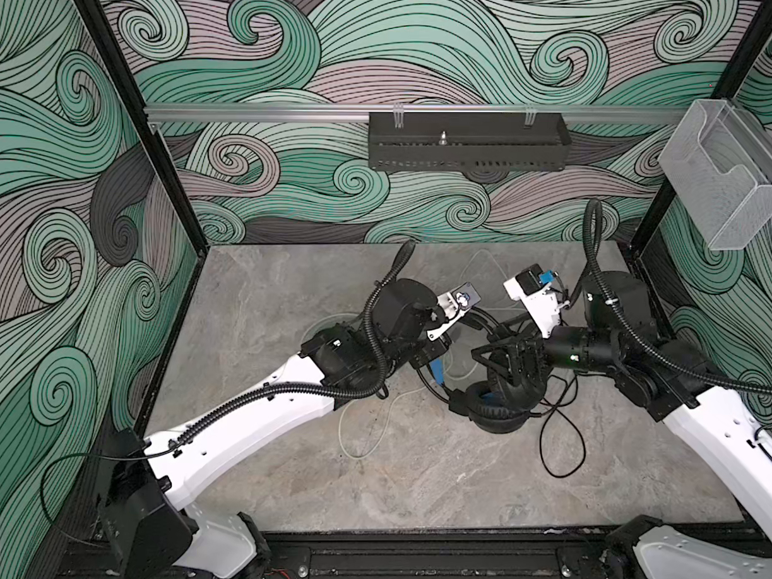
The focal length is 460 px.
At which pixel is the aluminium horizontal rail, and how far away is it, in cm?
(597, 111), 98.1 cm
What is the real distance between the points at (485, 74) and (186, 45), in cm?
59.5
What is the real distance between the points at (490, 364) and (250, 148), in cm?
77.0
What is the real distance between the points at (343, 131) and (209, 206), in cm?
42.7
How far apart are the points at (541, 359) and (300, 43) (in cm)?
74.1
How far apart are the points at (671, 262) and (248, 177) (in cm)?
107.7
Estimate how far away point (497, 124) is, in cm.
98.5
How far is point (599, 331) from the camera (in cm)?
55.2
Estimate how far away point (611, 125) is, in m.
1.03
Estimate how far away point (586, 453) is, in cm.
88.2
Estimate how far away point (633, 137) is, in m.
1.05
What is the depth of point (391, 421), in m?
0.92
